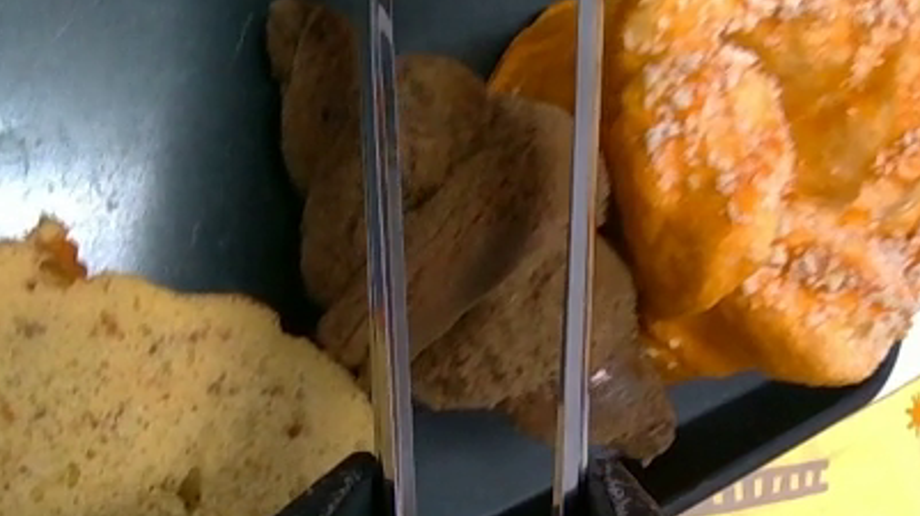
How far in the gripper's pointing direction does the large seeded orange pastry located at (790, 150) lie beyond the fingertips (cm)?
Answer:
6.9
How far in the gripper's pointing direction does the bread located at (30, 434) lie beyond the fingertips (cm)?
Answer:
0.7
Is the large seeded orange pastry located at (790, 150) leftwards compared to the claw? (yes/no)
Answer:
No.
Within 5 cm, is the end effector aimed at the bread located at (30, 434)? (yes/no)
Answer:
No.
